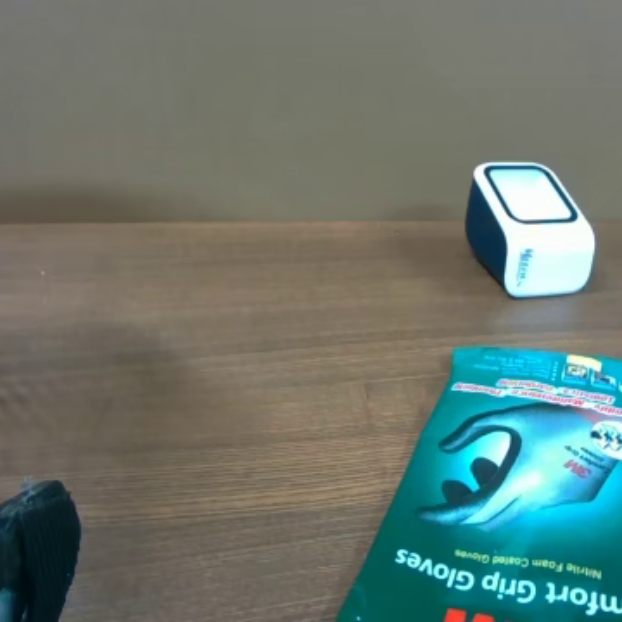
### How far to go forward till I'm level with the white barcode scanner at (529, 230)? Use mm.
The white barcode scanner at (529, 230) is 398 millimeters ahead.

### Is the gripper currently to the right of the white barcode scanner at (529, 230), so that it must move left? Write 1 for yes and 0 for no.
0

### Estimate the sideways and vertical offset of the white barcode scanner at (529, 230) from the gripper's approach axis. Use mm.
To center the white barcode scanner at (529, 230) on the tool axis, the gripper moves 138 millimeters right and 78 millimeters down.

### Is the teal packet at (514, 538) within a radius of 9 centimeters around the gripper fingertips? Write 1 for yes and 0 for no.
0

